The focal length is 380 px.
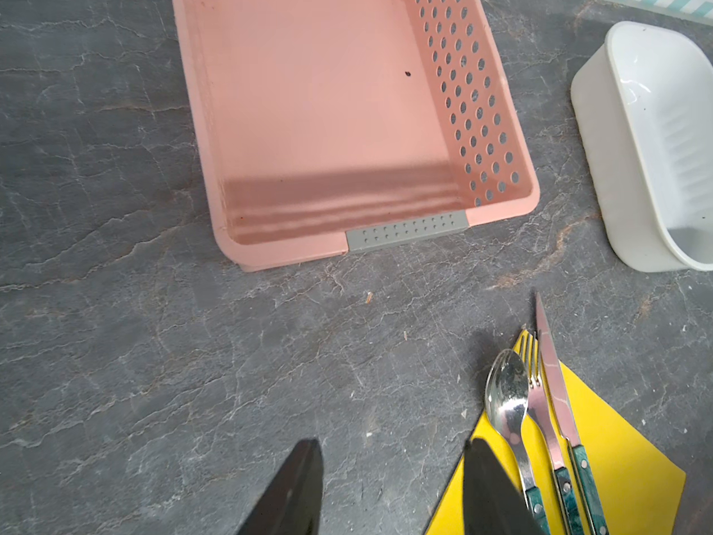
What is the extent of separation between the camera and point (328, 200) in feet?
0.976

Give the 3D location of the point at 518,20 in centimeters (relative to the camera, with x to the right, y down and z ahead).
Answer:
(18.6, -26.5, 40.2)

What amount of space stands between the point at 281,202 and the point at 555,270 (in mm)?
256

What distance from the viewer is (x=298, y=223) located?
288 mm

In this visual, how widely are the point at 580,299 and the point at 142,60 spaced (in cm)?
41.4

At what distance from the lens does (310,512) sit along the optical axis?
8.8 centimetres

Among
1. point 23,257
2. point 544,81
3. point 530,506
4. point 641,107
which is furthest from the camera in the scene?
point 641,107

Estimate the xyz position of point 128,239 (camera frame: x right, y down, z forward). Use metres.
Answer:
(-0.148, -0.018, 0.262)

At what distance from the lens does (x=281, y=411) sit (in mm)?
262

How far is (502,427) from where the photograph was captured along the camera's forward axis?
0.287m

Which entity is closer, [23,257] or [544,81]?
[23,257]

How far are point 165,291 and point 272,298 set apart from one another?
0.067 m

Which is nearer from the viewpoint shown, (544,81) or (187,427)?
(187,427)

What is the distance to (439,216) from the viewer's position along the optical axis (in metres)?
0.226

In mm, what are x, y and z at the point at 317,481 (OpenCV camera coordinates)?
(-9, 48, 95)

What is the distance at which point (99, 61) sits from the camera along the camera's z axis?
0.921 ft

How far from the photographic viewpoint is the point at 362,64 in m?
0.332

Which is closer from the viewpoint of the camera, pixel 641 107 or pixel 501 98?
pixel 501 98

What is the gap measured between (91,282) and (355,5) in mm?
302

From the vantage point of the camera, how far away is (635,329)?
0.352 m

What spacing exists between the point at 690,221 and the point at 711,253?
0.150 feet

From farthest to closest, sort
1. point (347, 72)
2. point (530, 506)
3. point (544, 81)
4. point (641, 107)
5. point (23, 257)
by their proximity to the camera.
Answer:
point (641, 107), point (544, 81), point (347, 72), point (530, 506), point (23, 257)

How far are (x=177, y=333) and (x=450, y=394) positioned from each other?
199 millimetres
